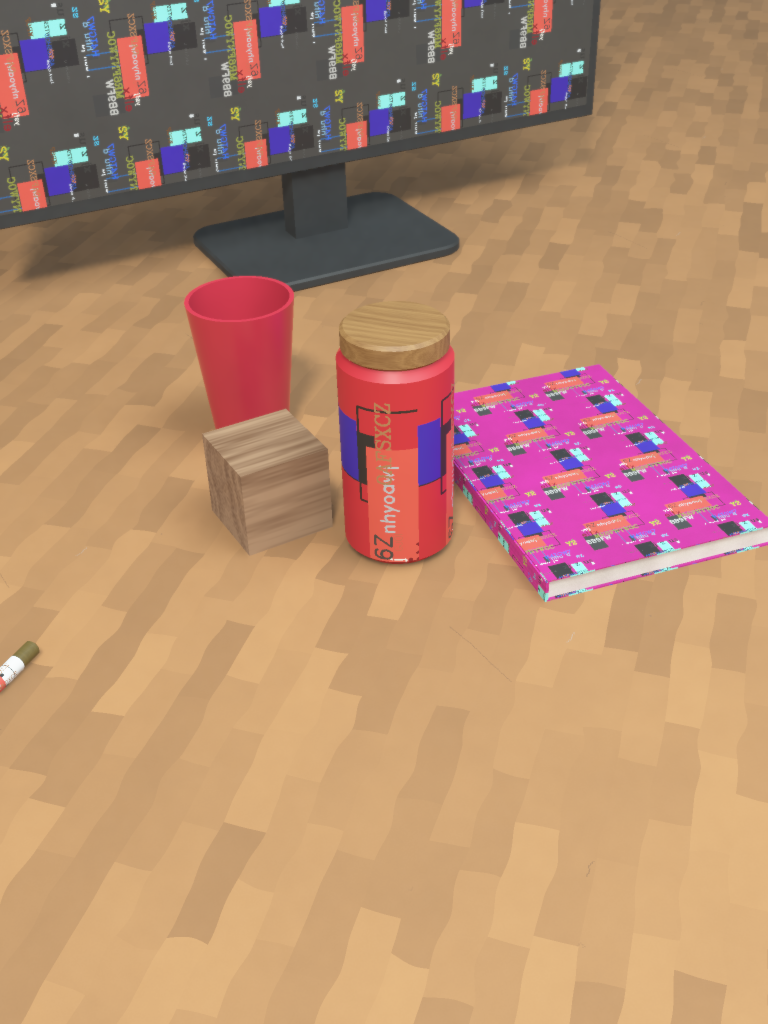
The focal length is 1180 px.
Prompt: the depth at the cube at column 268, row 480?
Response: Estimated at 703 mm.

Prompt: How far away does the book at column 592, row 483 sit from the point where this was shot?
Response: It's about 753 mm away.

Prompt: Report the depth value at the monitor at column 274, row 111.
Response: 1034 mm or so.

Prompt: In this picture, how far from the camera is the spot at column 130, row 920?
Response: I'd say 510 mm.

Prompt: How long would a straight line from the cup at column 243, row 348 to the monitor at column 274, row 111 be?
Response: roughly 359 mm

